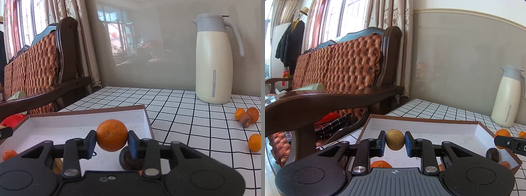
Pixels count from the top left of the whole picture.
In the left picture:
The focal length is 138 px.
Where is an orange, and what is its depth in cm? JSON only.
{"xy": [112, 135], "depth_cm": 13.0}
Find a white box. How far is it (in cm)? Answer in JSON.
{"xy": [71, 123], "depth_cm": 34.6}
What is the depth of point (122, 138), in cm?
13.1
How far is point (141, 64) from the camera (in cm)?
58.5
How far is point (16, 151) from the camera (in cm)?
26.4
